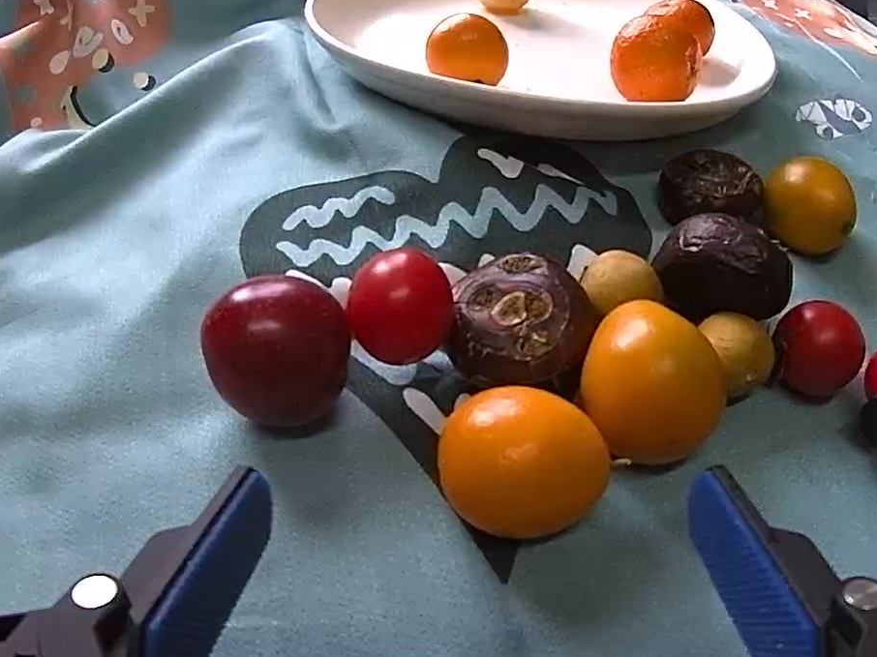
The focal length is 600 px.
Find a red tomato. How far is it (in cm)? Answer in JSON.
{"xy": [400, 295], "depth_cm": 14.8}
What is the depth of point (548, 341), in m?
0.154
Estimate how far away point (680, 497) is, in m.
0.145
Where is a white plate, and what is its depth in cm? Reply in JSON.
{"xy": [373, 15], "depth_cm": 31.5}
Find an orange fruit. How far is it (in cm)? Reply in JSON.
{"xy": [524, 462], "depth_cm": 12.2}
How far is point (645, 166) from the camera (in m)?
0.241
